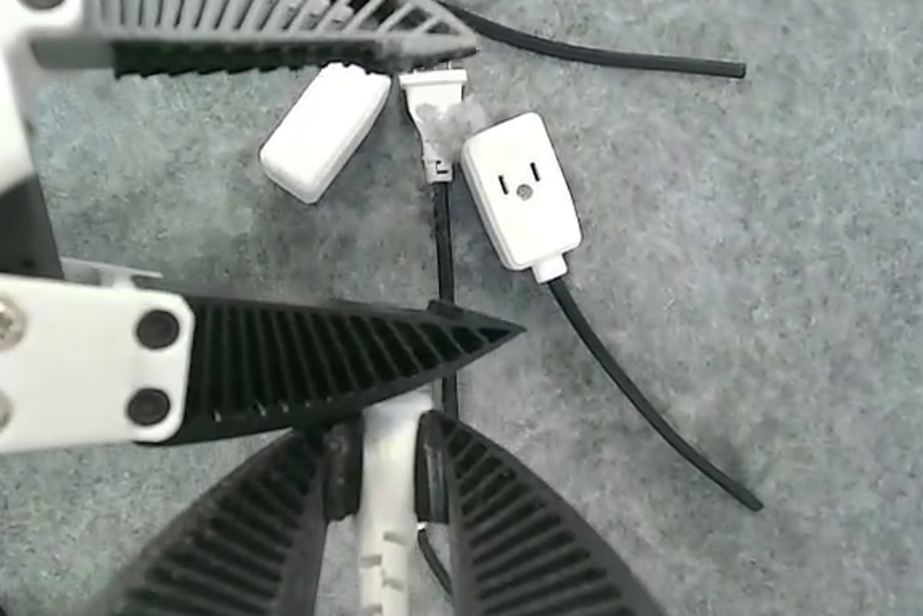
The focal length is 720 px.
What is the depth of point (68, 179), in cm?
25.2
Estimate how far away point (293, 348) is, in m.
0.116
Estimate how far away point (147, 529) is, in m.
0.258
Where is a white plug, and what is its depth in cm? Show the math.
Pixel: (512, 166)
Endpoints: (496, 126), (552, 278)
Size in pixels = √((552 - 496)² + (278 - 126)²) = 162 px
Actual size ≈ 5.7 cm
Depth = focal length · actual size / size in pixels = 720 · 5.7 / 162 = 25.3 cm
